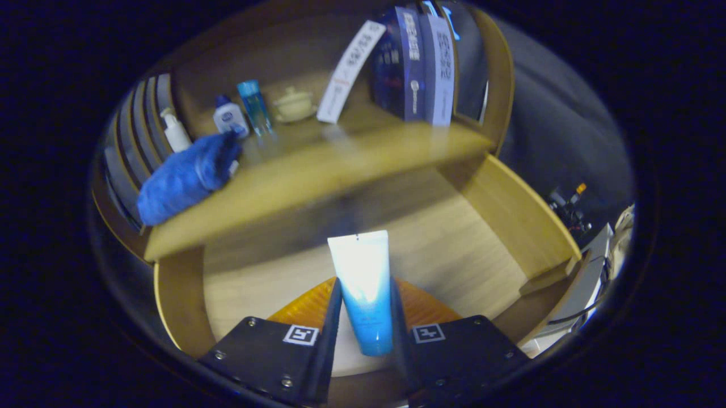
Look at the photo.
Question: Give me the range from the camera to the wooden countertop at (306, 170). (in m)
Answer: 0.177 m.

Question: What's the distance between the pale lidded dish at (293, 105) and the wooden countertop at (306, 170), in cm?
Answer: Best guess: 20.6 cm.

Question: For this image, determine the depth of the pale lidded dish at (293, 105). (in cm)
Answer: It's roughly 26.3 cm from the lens.

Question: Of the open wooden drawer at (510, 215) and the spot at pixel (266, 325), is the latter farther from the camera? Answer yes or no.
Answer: no

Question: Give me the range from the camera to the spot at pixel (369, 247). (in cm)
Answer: It's roughly 12.8 cm from the lens.

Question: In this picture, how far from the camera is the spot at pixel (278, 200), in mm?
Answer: It's roughly 148 mm from the lens.

